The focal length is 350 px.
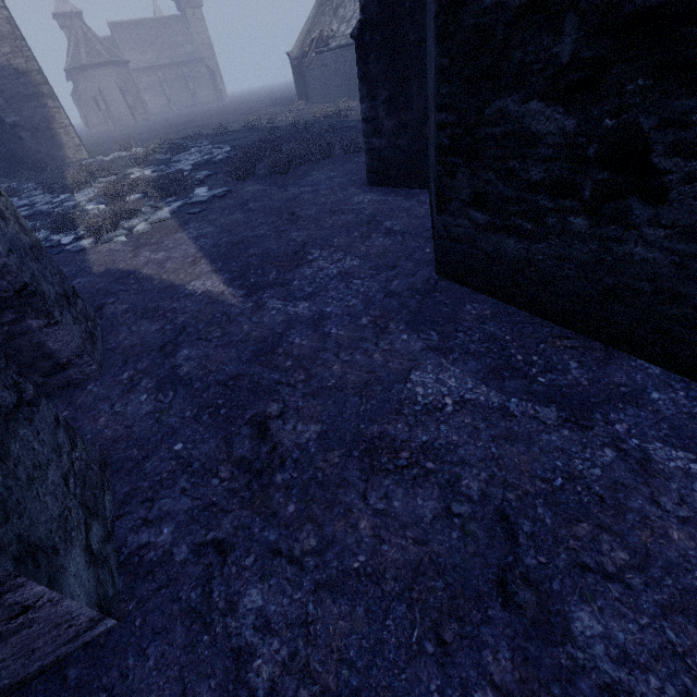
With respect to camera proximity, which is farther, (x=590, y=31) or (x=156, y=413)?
(x=156, y=413)

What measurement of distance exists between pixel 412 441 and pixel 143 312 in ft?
11.7

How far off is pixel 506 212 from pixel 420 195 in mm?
3469

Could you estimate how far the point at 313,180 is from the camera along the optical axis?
7.77 meters

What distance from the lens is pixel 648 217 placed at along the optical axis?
6.44ft

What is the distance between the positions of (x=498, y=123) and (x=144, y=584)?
138 inches

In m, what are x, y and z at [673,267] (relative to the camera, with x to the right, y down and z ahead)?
(1.85, -0.46, 1.98)

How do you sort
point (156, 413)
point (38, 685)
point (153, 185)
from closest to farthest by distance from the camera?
point (38, 685), point (156, 413), point (153, 185)

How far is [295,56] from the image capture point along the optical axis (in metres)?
26.1

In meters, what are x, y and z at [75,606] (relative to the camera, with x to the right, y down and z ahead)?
(-1.14, 1.07, 1.45)

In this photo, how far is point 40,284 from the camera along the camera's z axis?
2863 mm

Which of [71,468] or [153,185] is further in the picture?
[153,185]

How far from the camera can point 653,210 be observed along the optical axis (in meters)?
1.93

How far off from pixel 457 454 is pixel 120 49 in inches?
3340

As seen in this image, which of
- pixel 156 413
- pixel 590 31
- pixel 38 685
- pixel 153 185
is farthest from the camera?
pixel 153 185

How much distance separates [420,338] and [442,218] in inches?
47.4

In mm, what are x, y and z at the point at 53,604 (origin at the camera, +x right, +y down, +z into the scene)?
(-1173, 1021, 1388)

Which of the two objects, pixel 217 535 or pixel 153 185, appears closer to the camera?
pixel 217 535

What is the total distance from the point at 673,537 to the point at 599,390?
90cm

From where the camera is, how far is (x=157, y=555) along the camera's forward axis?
186cm

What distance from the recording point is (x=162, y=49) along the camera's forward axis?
199ft

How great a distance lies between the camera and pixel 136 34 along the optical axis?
59.2m

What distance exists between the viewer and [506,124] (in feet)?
7.77
